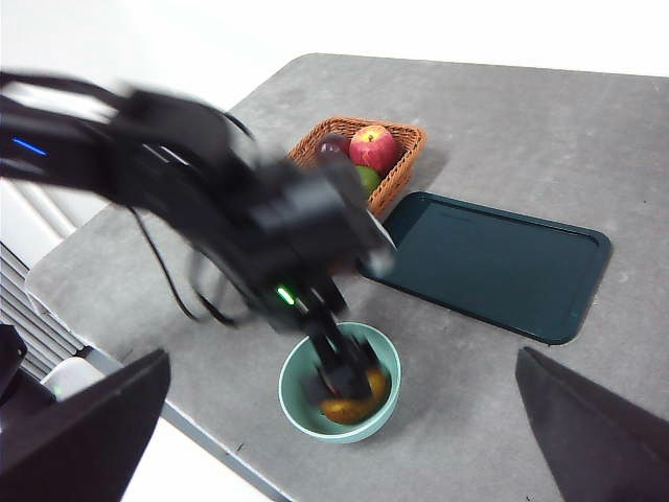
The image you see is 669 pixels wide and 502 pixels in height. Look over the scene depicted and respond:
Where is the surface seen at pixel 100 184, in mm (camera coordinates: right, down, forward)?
(-166, -45, 324)

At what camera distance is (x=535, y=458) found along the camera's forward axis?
41.0cm

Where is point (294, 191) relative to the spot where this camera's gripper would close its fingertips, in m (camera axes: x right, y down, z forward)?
(-0.032, -0.067, 0.180)

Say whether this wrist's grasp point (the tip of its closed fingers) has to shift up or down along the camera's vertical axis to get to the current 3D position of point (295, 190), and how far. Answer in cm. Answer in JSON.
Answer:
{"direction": "up", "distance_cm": 6.8}

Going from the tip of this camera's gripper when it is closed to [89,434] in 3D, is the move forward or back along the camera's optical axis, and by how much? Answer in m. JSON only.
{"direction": "back", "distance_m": 0.033}

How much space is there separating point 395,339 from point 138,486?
30.5 centimetres

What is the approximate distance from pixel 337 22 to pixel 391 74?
0.608 feet

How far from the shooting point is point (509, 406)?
0.446 m

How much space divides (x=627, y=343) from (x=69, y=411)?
0.498m

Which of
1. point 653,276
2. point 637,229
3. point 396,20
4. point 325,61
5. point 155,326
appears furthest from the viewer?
point 325,61

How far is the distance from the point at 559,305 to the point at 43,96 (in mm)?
494

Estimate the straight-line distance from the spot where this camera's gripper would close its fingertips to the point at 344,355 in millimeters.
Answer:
290

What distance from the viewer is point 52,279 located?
0.751 meters

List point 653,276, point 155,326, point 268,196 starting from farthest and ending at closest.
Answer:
point 155,326, point 653,276, point 268,196

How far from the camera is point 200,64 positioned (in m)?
1.381

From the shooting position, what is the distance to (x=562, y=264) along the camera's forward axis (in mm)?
535

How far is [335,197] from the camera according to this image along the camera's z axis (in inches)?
11.48

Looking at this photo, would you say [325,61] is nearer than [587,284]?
No

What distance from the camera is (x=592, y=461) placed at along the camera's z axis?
91 millimetres

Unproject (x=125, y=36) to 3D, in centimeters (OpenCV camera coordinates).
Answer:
(-64.0, -63.1, 139.8)

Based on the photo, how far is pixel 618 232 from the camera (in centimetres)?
55.0

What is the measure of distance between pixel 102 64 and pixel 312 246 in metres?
1.385

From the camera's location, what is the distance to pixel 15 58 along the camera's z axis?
1.230 m

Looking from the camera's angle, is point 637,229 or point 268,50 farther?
point 268,50

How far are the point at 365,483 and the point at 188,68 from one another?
1.350 m

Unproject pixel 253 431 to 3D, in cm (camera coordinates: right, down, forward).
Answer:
(-9.3, 18.9, 49.2)

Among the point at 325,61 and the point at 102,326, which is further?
the point at 325,61
